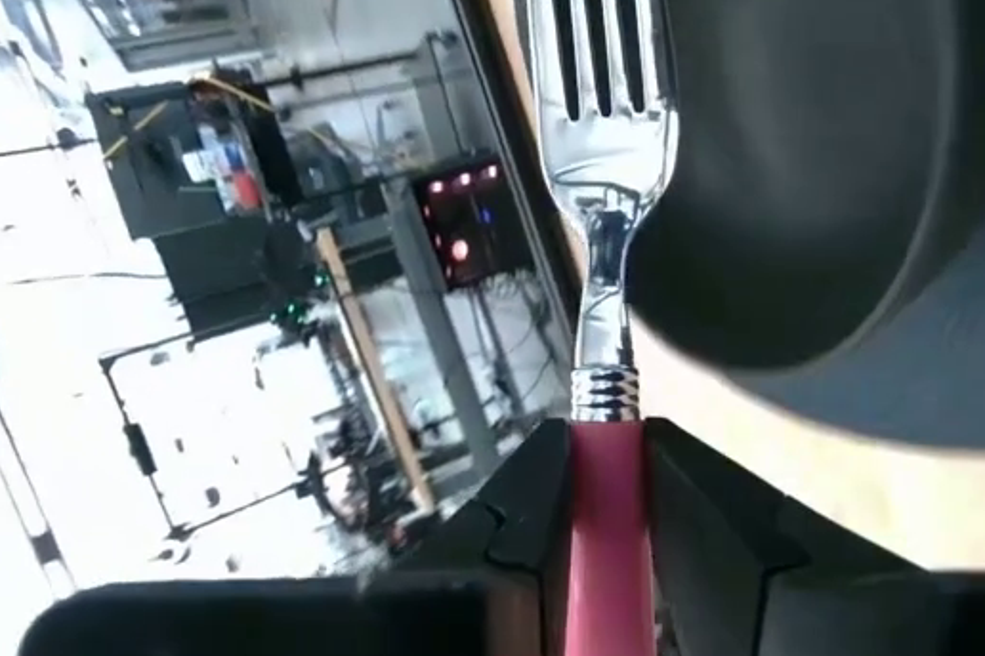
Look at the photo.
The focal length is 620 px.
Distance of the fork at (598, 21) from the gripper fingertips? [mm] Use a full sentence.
From the end effector fingertips to the fork at (598, 21) it is 74mm.
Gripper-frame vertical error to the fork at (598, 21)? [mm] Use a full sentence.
In the gripper frame, the vertical correction needed to align with the fork at (598, 21) is 70mm up.
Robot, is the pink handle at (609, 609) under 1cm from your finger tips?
nope
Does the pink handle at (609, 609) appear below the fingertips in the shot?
Yep.
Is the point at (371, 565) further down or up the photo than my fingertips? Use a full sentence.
The point at (371, 565) is further down in the photo.
